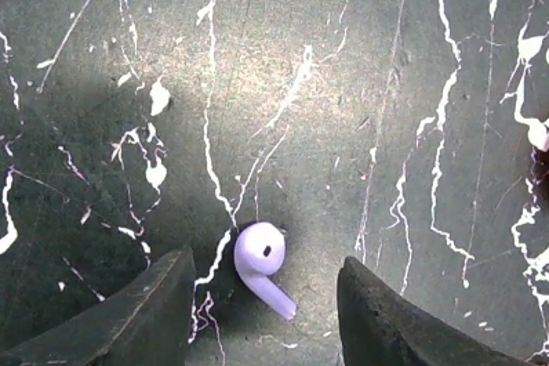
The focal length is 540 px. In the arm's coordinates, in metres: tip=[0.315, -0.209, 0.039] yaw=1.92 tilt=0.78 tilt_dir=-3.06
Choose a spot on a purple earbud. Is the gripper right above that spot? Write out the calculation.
Purple earbud: pixel (258, 254)
Going straight down, the gripper lands at: (251, 257)
Gap right in the picture: about 0.001 m
Gap up in the picture: about 0.001 m
Picture right, in the arm's axes = (cos(yaw), sin(yaw)) = (cos(1.92), sin(1.92)) = (-0.342, 0.940)
Picture up, in the arm's axes = (-sin(yaw), cos(yaw)) = (-0.940, -0.342)
Move = gap right * picture right + gap up * picture up = 0.001 * (-0.342, 0.940) + 0.001 * (-0.940, -0.342) = (-0.001, 0.001) m
Goal = tip + move = (0.315, -0.209) + (-0.001, 0.001) = (0.314, -0.208) m
Length of the move = sqrt((-0.001)^2 + 0.001^2) = 0.001 m
Lined up (within 0.02 m)? 0.001 < 0.02, so yes
